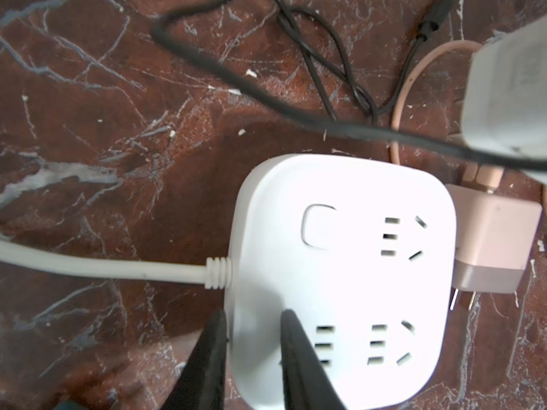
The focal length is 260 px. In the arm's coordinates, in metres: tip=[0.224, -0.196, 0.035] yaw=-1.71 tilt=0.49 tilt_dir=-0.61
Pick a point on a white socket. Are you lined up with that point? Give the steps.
White socket: at (346, 275)
Going straight down, the gripper lands at: (251, 327)
Gap right in the picture ~ 0.037 m
Gap up in the picture ~ 0.015 m
Picture right, in the arm's axes = (cos(yaw), sin(yaw)) = (cos(-1.71), sin(-1.71)) = (-0.139, -0.990)
Picture up, in the arm's axes = (-sin(yaw), cos(yaw)) = (0.990, -0.139)
Move = gap right * picture right + gap up * picture up = 0.037 * (-0.139, -0.990) + 0.015 * (0.990, -0.139) = (0.010, -0.039) m
New position = tip + move = (0.224, -0.196) + (0.010, -0.039) = (0.234, -0.235) m
Length of the move = sqrt(0.010**2 + (-0.039)**2) = 0.040 m
Lined up (within 0.02 m)? 0.040 >= 0.02, so no
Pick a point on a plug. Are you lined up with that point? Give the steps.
Plug: at (545, 87)
Going straight down, the gripper lands at: (251, 327)
Gap right in the picture ~ 0.055 m
Gap up in the picture ~ 0.070 m
Picture right, in the arm's axes = (cos(yaw), sin(yaw)) = (cos(-1.71), sin(-1.71)) = (-0.139, -0.990)
Picture up, in the arm's axes = (-sin(yaw), cos(yaw)) = (0.990, -0.139)
Move = gap right * picture right + gap up * picture up = 0.055 * (-0.139, -0.990) + 0.070 * (0.990, -0.139) = (0.062, -0.064) m
New position = tip + move = (0.224, -0.196) + (0.062, -0.064) = (0.286, -0.260) m
Length of the move = sqrt(0.062**2 + (-0.064)**2) = 0.089 m
Lined up (within 0.02 m)? 0.089 >= 0.02, so no
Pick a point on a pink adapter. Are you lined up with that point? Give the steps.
Pink adapter: at (493, 243)
Going straight down, the gripper lands at: (251, 327)
Gap right in the picture ~ 0.118 m
Gap up in the picture ~ 0.021 m
Picture right, in the arm's axes = (cos(yaw), sin(yaw)) = (cos(-1.71), sin(-1.71)) = (-0.139, -0.990)
Picture up, in the arm's axes = (-sin(yaw), cos(yaw)) = (0.990, -0.139)
Move = gap right * picture right + gap up * picture up = 0.118 * (-0.139, -0.990) + 0.021 * (0.990, -0.139) = (0.004, -0.120) m
New position = tip + move = (0.224, -0.196) + (0.004, -0.120) = (0.228, -0.316) m
Length of the move = sqrt(0.004**2 + (-0.120)**2) = 0.120 m
Lined up (within 0.02 m)? 0.120 >= 0.02, so no
